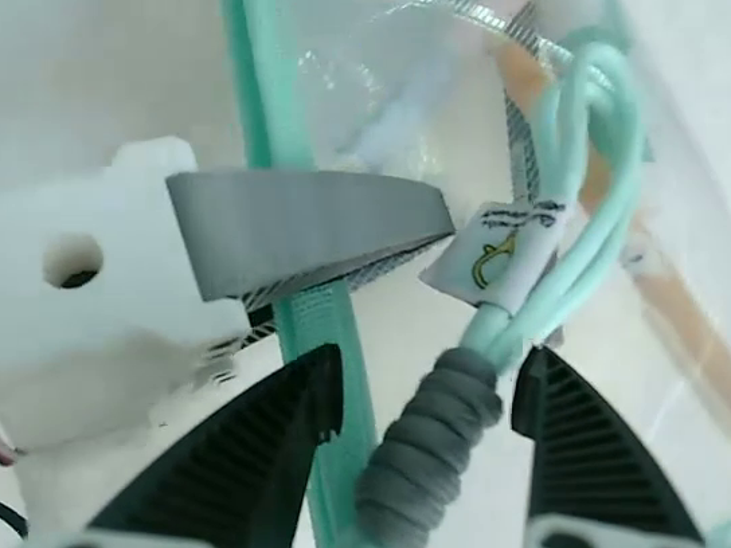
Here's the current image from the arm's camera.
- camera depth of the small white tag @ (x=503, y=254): 14.8 cm
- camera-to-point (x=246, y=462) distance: 9.8 cm
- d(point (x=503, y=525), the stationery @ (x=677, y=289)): 13.6 cm
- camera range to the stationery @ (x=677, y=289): 27.3 cm
